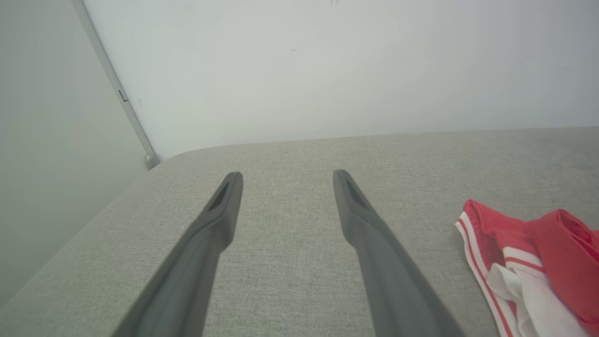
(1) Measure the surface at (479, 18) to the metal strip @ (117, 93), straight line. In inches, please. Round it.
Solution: 39 in
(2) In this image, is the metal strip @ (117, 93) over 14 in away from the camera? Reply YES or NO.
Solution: YES
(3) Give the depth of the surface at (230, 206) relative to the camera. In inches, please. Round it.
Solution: 3 in
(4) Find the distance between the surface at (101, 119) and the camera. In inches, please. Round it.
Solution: 25 in
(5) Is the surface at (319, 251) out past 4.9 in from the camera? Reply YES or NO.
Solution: YES
